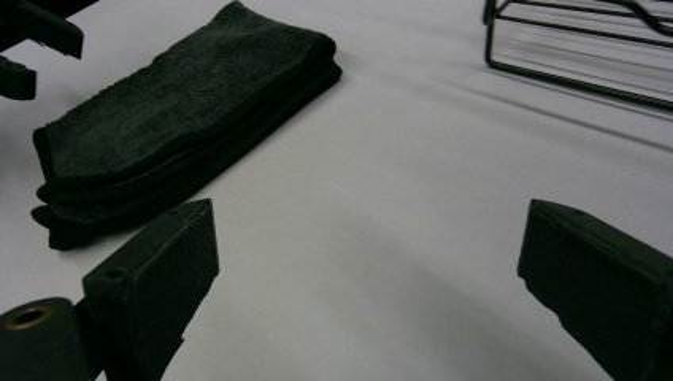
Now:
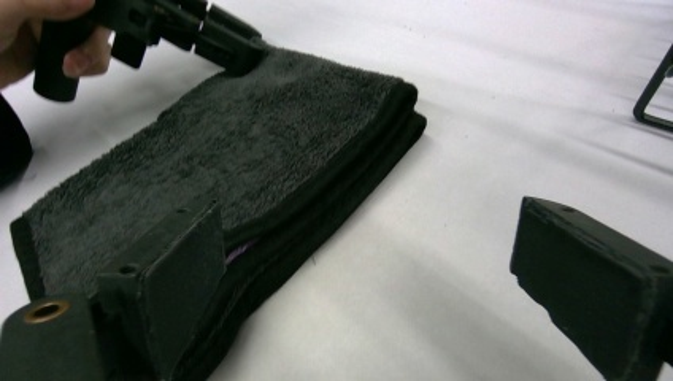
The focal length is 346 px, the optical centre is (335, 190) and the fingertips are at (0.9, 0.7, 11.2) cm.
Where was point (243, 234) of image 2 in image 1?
[191, 137]
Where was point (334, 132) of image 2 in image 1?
[269, 71]
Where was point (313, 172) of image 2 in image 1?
[246, 97]
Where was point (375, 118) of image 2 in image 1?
[299, 62]
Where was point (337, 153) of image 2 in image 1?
[266, 85]
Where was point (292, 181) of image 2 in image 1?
[231, 103]
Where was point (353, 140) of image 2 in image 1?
[280, 76]
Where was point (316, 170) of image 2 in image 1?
[248, 96]
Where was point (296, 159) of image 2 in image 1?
[237, 88]
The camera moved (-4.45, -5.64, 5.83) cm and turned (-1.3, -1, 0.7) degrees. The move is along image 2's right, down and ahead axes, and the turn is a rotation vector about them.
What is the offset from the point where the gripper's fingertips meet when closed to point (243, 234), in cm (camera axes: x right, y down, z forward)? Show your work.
Same point in image 1: (191, 137)
Lens distortion: small
Corrected for the turn = (191, 137) rotated by (1.3, 1, -0.7) degrees = (197, 131)
Shift in y = 131 − 234 = -103 px
Pixels from centre = 131 − 190 = -59 px
Depth = (focal length × move down − pixels from centre × move ahead) / shift = (346 × (-5.64) − (-59) × 5.83) / (-103) = (-1951.44 − (-343.97)) / (-103) = -1607.47 / (-103) = 15.6 cm
Right of the camera = (x − centre x) × depth / focal length = (243 − 335) × 15.6 / 346 = -4.1 cm
Down from the camera = (y − centre y) × depth / focal length = (234 − 190) × 15.6 / 346 = 2.0 cm
Offset = (right, down, depth) − fingertips = (-4.1, 2.0, 15.6) − (0.9, 0.7, 11.2) = (-5.0, 1.3, 4.4) cm
If I closed now, would that point be between the fingertips? no
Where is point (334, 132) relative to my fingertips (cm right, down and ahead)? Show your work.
Same point in image 1: (269, 71)
Lens distortion: small
Corrected for the turn = (269, 71) rotated by (1.3, 1, -0.7) degrees = (273, 63)
Shift in y = 63 − 132 = -69 px
Pixels from centre = 63 − 190 = -127 px
Depth = (focal length × move down − pixels from centre × move ahead) / shift = (346 × (-5.64) − (-127) × 5.83) / (-69) = (-1951.44 − (-740.41)) / (-69) = -1211.03 / (-69) = 17.6 cm
Right of the camera = (x − centre x) × depth / focal length = (334 − 335) × 17.6 / 346 = -0.1 cm
Down from the camera = (y − centre y) × depth / focal length = (132 − 190) × 17.6 / 346 = -3.0 cm
Offset = (right, down, depth) − fingertips = (-0.1, -3.0, 17.6) − (0.9, 0.7, 11.2) = (-1.0, -3.7, 6.4) cm
If I closed now, would that point be between the fingertips? no
